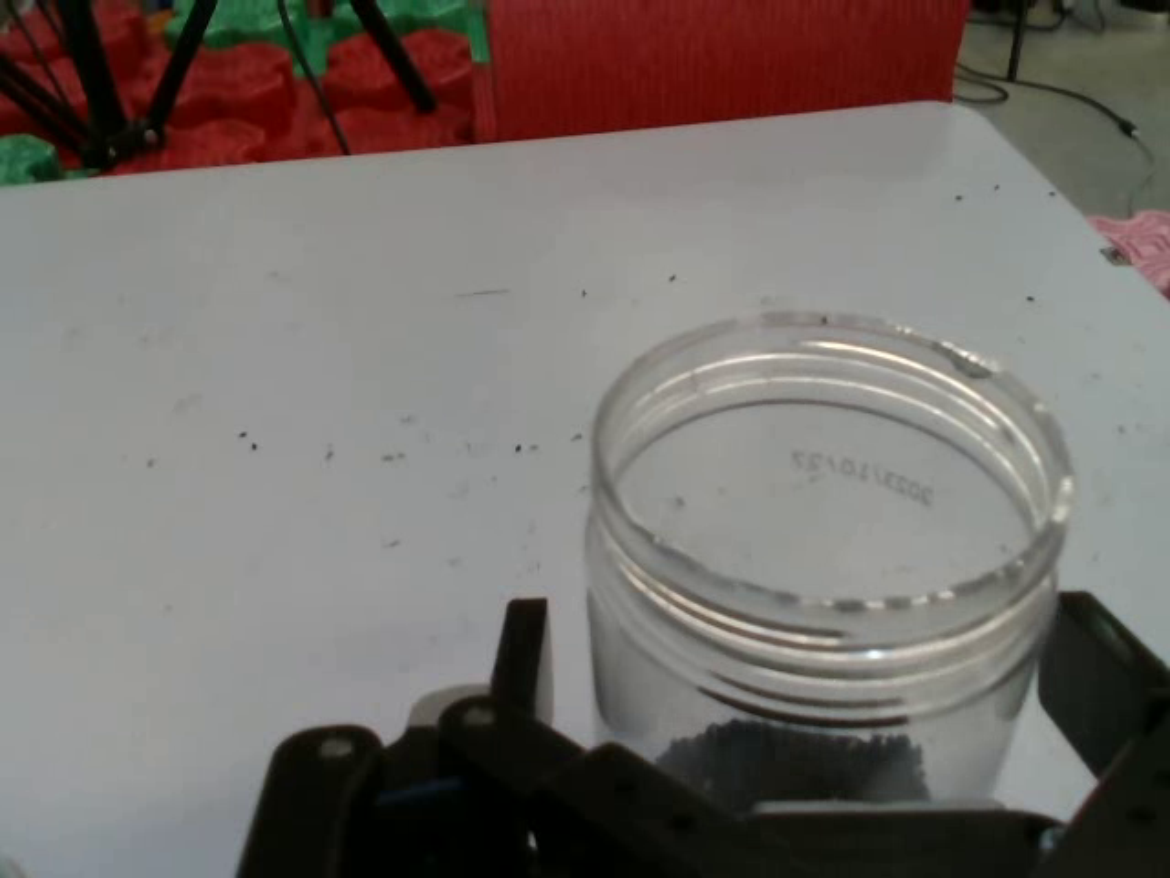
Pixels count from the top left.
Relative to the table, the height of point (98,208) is 0.000 meters.
